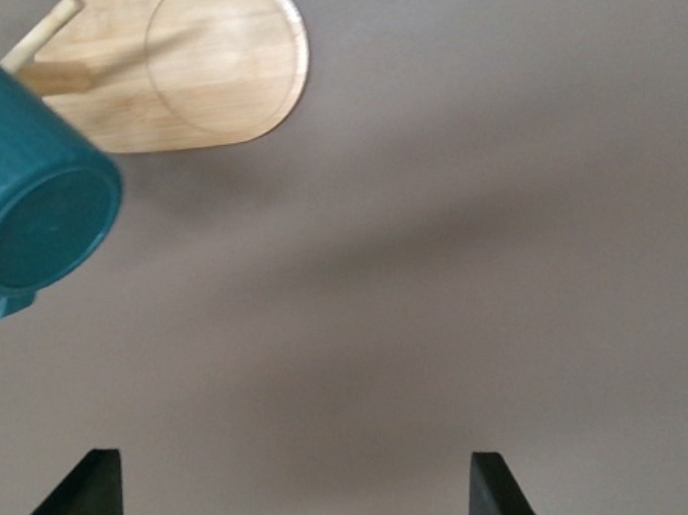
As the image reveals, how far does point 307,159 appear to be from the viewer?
19.02 inches

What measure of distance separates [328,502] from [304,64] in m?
0.417

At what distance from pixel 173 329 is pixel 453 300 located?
25.4 centimetres

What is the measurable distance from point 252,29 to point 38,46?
0.538 feet

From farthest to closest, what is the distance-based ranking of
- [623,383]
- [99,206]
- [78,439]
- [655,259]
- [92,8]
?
[78,439] > [623,383] > [655,259] > [92,8] > [99,206]

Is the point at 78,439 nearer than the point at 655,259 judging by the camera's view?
No

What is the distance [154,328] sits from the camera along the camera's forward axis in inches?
21.23

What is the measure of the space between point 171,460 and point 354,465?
181 mm

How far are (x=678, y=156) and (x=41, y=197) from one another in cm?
45.6

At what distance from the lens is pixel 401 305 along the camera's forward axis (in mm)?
521

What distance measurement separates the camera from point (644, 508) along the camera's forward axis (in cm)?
57.8

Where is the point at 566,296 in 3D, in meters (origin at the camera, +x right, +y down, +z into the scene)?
(0.192, 0.033, 0.512)

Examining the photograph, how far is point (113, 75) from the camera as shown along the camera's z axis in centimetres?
46.1

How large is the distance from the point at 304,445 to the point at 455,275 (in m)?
0.222

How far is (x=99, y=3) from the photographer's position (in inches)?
17.44

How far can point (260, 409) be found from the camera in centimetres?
56.1

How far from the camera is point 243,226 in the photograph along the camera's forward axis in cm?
50.4

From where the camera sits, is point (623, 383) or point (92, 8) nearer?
point (92, 8)

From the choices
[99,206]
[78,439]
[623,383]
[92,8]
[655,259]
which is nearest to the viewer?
[99,206]

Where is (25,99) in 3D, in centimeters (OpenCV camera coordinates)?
(-13.9, -6.9, 25.2)

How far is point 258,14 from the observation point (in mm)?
440

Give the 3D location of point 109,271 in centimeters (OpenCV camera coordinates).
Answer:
(-20.9, 1.3, 52.3)

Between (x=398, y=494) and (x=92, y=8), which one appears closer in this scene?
(x=92, y=8)
